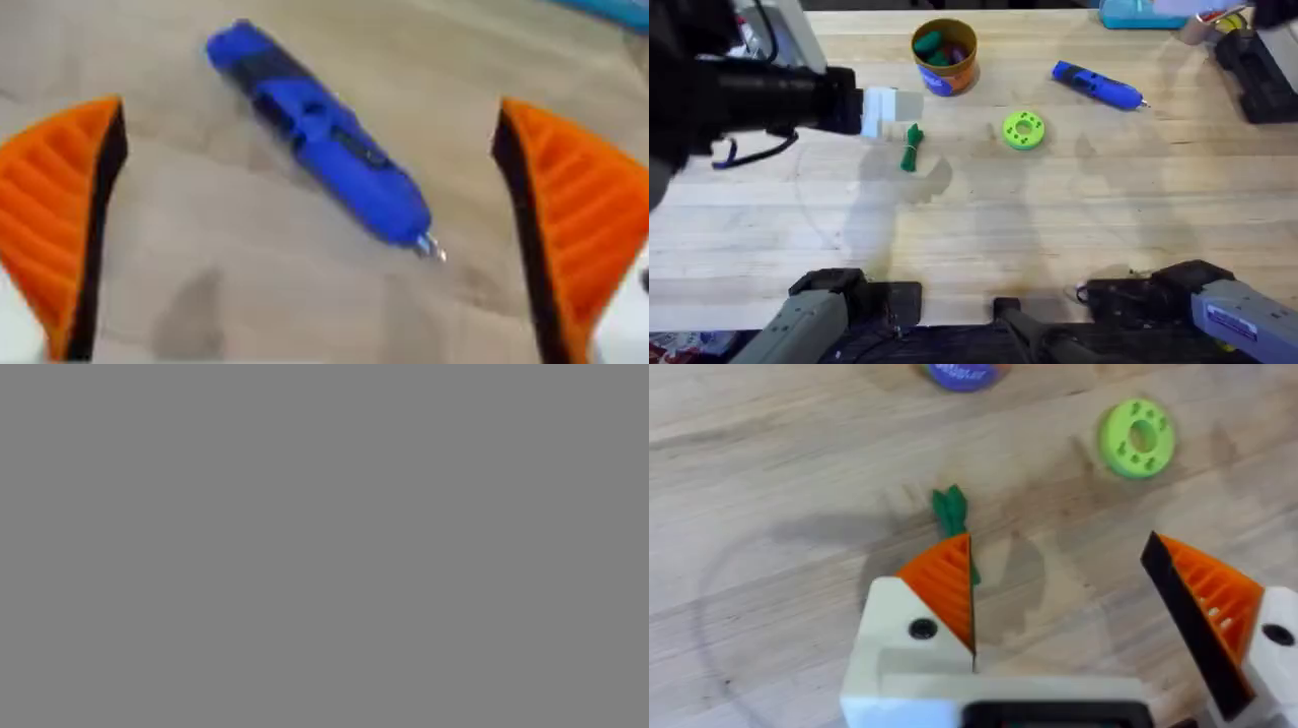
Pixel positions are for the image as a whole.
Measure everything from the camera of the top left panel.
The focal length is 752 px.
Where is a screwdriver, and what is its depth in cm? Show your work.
Location: (321, 138)
Endpoints: (220, 31), (440, 253)
Span in pixels = sqrt((440 - 220)^2 + (253 - 31)^2) = 313 px
True span: about 22.6 cm
Distance = focal length * true span / span in pixels = 752 * 22.6 / 313 = 54.3 cm
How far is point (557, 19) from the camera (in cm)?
65.0
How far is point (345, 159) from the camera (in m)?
0.505
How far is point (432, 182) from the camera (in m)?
0.568
